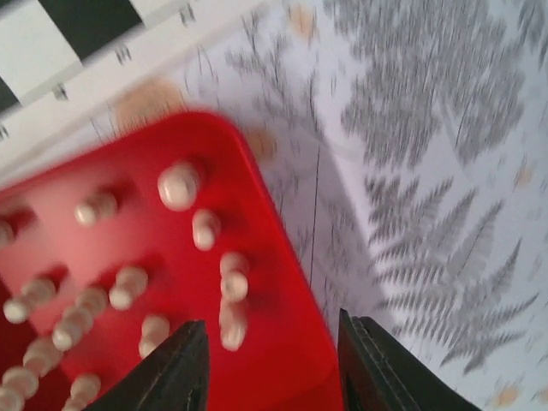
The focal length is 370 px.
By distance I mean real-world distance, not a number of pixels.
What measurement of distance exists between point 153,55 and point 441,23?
0.15 meters

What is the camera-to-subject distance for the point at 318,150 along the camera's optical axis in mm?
205

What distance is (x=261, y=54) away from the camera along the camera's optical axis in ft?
0.63

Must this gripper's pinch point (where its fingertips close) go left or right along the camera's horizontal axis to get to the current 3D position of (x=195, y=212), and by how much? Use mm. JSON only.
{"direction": "left", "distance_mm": 45}

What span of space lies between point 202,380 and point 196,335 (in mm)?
13

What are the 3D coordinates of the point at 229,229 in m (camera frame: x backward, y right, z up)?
(-0.207, -0.025, -0.013)

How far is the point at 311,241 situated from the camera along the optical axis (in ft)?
0.71

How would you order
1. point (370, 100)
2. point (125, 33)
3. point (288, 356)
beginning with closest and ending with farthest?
point (125, 33), point (370, 100), point (288, 356)

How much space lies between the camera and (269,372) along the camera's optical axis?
229 millimetres

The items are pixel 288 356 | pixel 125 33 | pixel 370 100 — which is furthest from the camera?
pixel 288 356

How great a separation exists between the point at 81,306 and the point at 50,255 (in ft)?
0.12

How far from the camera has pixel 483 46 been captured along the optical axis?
20.2 centimetres

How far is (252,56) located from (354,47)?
0.05 m

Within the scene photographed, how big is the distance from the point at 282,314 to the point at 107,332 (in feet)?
0.34

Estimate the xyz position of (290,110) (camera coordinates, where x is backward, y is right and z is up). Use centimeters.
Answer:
(-19.9, 0.9, 5.1)

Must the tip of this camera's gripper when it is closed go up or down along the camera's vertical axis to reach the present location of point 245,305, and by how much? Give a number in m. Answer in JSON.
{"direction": "down", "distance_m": 0.022}

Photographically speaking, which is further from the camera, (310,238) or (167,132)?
(310,238)

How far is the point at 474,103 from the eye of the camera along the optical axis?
20.8 centimetres

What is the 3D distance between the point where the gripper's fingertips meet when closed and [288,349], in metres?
0.14

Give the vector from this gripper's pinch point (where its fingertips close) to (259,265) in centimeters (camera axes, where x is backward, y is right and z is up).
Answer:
(-11.8, -1.1, 0.0)

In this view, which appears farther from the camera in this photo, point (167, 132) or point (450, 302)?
point (450, 302)

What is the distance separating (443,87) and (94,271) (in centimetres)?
22.0

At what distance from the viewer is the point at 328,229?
0.708ft

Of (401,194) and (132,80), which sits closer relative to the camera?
(132,80)

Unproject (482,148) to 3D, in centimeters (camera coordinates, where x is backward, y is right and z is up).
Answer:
(-21.4, 12.2, 3.3)

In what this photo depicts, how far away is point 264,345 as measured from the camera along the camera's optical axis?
0.737 feet

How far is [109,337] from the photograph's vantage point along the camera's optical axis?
0.701 ft
